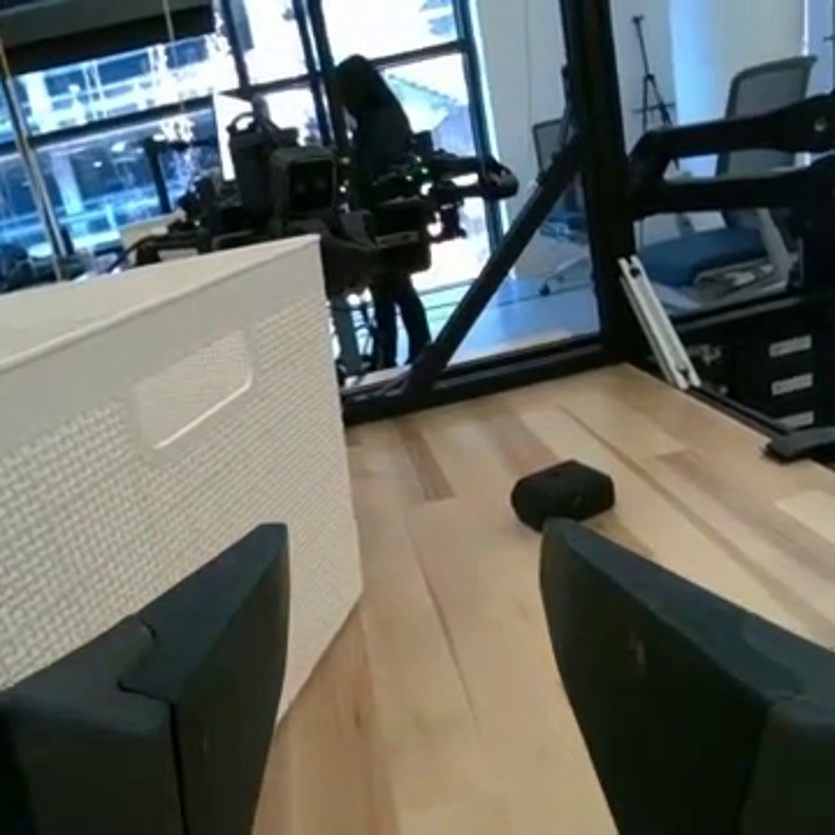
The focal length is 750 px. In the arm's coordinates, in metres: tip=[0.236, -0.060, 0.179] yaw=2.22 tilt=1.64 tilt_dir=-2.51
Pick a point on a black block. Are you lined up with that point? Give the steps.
Black block: at (562, 492)
Going straight down, the gripper lands: below the picture
Offset right in the picture ≈ 0.101 m
Offset up in the picture ≈ 0.368 m
Picture right, in the arm's axes = (cos(yaw), sin(yaw)) = (cos(2.22), sin(2.22)) = (-0.605, 0.797)
Picture up, in the arm's axes = (-sin(yaw), cos(yaw)) = (-0.797, -0.605)
Move = offset right × picture right + offset up × picture up = 0.101 × (-0.605, 0.797) + 0.368 × (-0.797, -0.605) = (-0.354, -0.142) m
New position = tip + move = (0.236, -0.060) + (-0.354, -0.142) = (-0.118, -0.202) m
Distance to move = √((-0.354)² + (-0.142)²) = 0.381 m
Lined up (within 0.02 m)? 0.381 ≥ 0.02, so no
